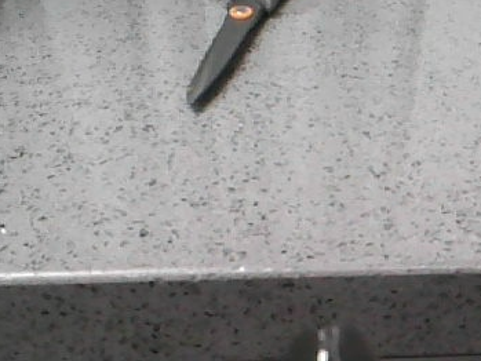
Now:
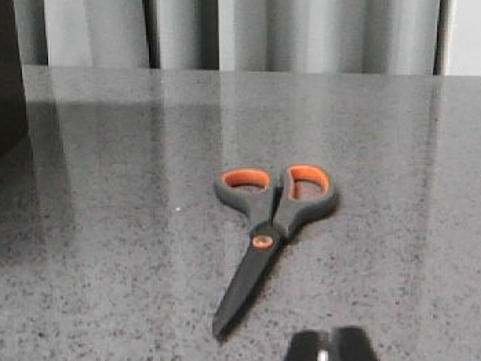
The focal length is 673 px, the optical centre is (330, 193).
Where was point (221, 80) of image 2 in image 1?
out of view
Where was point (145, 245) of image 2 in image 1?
[110, 18]
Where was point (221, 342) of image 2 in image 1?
[197, 112]
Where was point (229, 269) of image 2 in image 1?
[204, 42]
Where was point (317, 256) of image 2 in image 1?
[303, 30]
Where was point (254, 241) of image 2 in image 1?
[231, 12]
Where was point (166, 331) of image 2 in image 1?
[136, 101]
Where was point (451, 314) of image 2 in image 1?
[448, 86]
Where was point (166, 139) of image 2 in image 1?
out of view
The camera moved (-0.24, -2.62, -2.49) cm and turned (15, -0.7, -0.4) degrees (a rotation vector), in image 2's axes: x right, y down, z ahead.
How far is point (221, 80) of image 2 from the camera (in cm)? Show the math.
Match in image 1: out of view, so can't triangulate
Depth ≈ 73.6 cm
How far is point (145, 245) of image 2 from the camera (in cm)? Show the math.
Match in image 1: (110, 18)
Lens distortion: small
With the camera's turn undone = (110, 18) rotated by (-15, 0.7, 0.4) degrees = (127, 197)
Parallax in y = 197 - 245 = -48 px
Pixels from centre = 197 - 193 = 4 px
Depth = (focal length * move down - pixels from centre * move ahead) / parallax = (673 * (-2.62) - 4 * (-2.49)) / (-48) = (-1763.26 - (-9.96)) / (-48) = -1753.3 / (-48) = 36.5 cm
